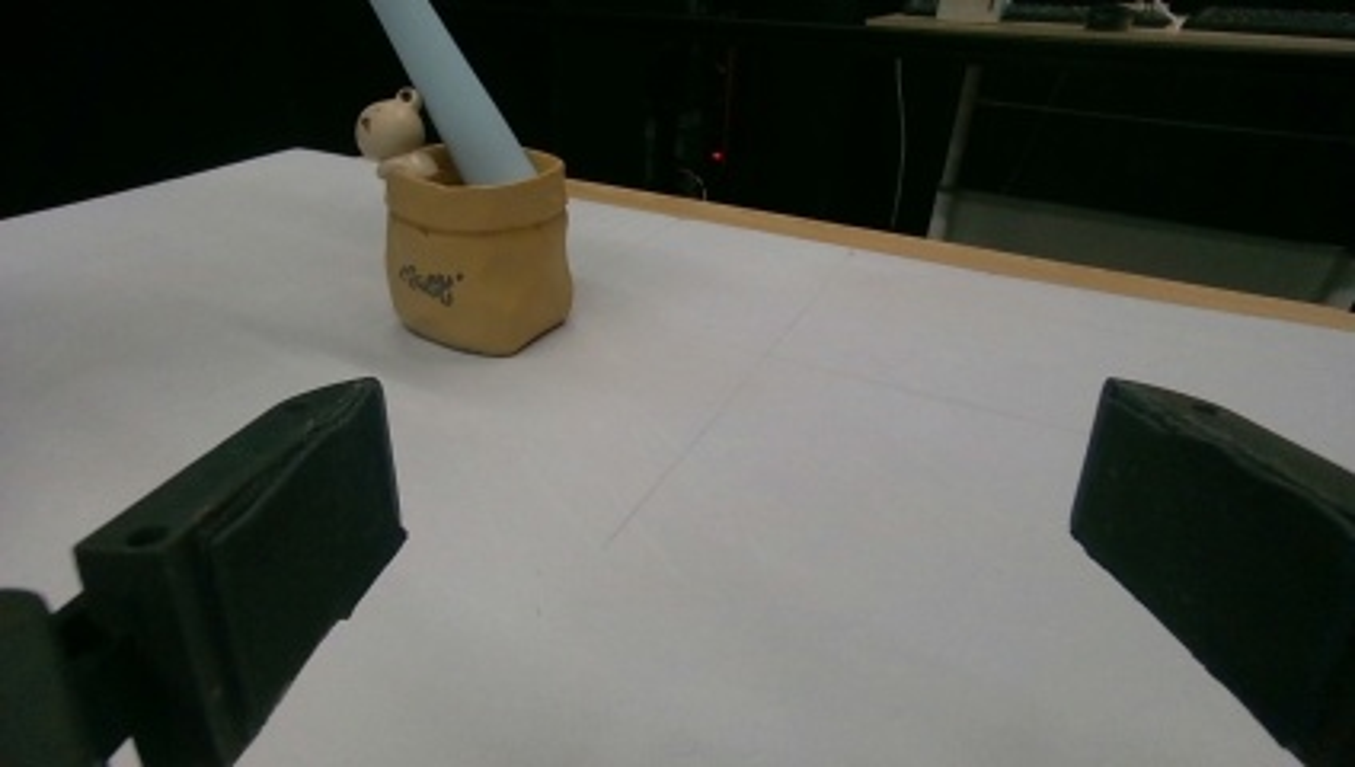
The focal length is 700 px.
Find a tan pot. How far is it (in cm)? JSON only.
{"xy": [477, 263], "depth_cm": 28.6}
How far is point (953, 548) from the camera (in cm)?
21.3
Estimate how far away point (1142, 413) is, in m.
0.080
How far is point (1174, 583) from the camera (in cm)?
7.7
